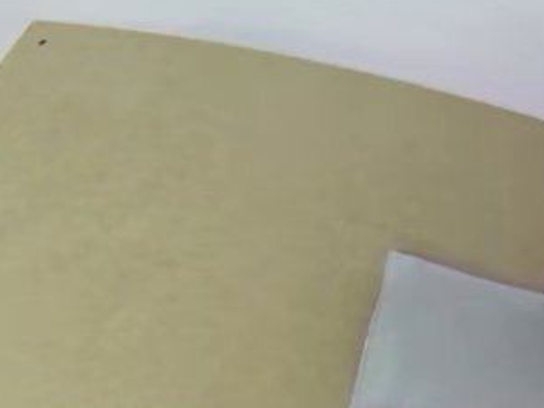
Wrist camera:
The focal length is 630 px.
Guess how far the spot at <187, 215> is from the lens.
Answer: The spot at <187, 215> sits about 355 millimetres away.
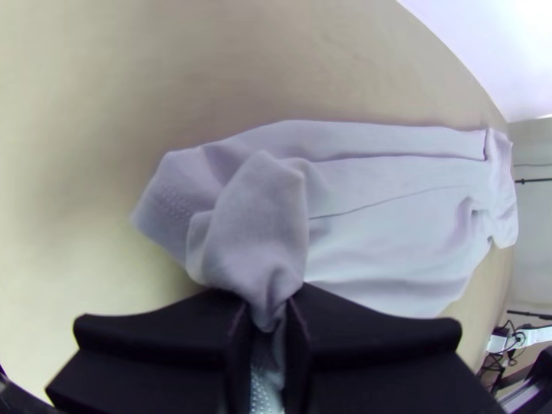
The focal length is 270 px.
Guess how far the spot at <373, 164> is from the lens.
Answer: The spot at <373, 164> sits about 164 millimetres away.
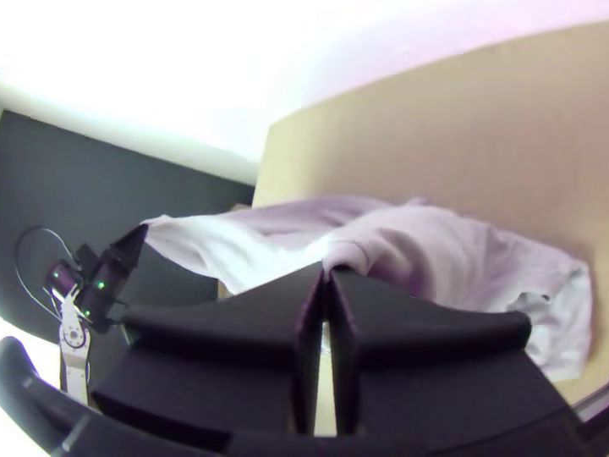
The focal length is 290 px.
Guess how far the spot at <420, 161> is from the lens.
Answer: The spot at <420, 161> sits about 356 millimetres away.
